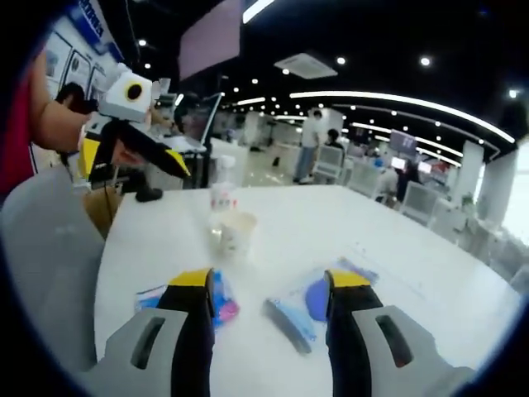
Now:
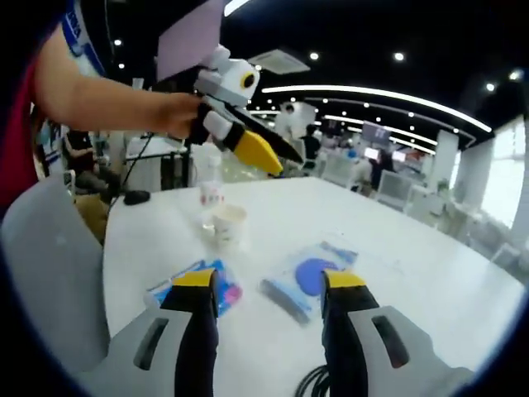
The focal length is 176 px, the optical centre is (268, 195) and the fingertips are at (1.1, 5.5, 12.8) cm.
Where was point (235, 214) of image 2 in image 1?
[243, 221]
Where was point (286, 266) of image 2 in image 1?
[296, 285]
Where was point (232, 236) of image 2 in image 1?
[238, 245]
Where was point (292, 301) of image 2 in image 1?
[296, 327]
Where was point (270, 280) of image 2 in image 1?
[274, 301]
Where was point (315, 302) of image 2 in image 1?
[321, 327]
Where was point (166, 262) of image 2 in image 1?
[165, 266]
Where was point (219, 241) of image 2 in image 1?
[225, 250]
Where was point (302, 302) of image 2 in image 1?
[308, 328]
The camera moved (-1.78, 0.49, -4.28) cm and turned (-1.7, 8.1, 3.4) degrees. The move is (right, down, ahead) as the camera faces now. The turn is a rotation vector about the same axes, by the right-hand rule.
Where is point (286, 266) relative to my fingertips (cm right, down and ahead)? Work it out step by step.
In image 1: (296, 285)
Lens distortion: too large to triangulate
Estimated depth ≈ 32.4 cm
Right of the camera ≈ 3.6 cm
Down from the camera ≈ 14.0 cm
Offset = (right, down, depth) − fingertips = (3.6, 14.0, 32.4) − (1.1, 5.5, 12.8) = (2.5, 8.5, 19.6) cm
Between the fingers? no
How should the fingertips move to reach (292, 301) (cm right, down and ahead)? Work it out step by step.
In image 1: (296, 327)
Lens distortion: too large to triangulate
Estimated depth ≈ 23.8 cm
Right of the camera ≈ 3.8 cm
Down from the camera ≈ 16.6 cm
Offset = (right, down, depth) − fingertips = (3.8, 16.6, 23.8) − (1.1, 5.5, 12.8) = (2.7, 11.1, 11.0) cm
Between the fingers? no
